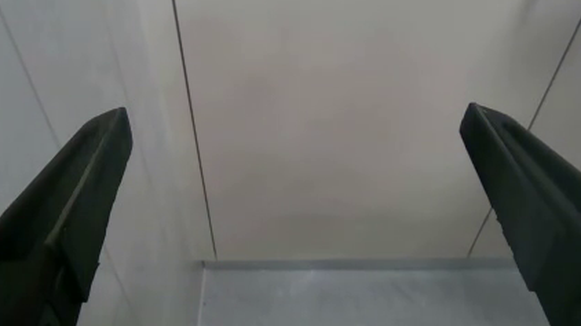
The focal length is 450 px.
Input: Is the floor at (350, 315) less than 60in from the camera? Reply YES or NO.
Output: YES
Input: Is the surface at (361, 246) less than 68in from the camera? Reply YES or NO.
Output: YES
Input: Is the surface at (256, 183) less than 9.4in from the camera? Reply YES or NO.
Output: NO
